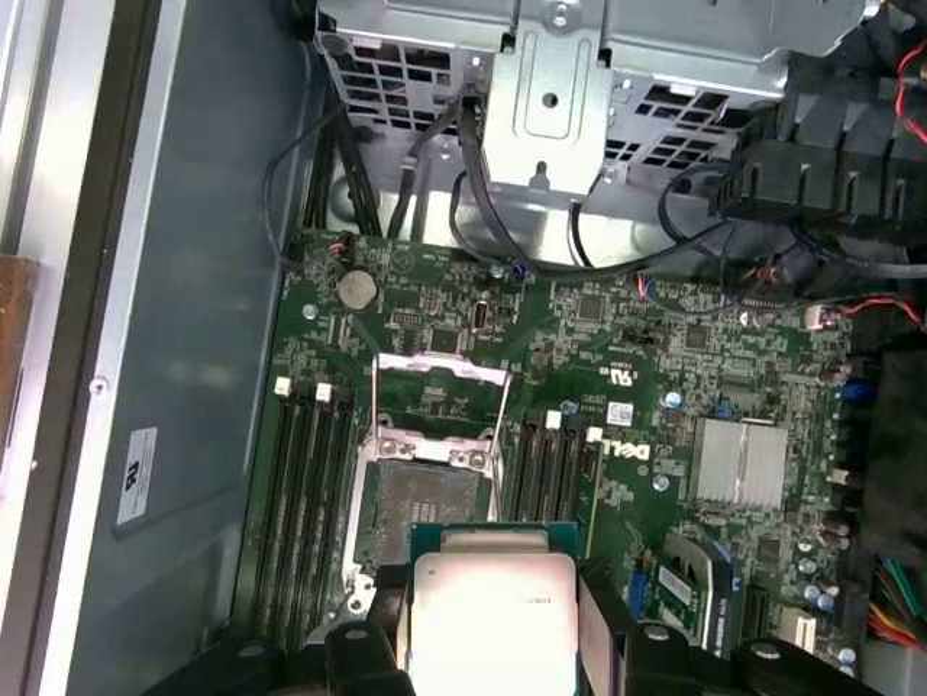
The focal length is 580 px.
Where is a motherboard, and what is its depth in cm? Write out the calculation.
Location: (445, 387)
Edges: (258, 433), (831, 507)
Span in pixels = sqrt((831 - 258)^2 + (507 - 433)^2) = 578 px
Physical span ≈ 30.4 cm
Depth = focal length * physical span / span in pixels = 580 * 30.4 / 578 = 30.5 cm
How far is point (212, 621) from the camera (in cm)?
28.3
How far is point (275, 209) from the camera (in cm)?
28.2
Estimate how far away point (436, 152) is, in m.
0.320
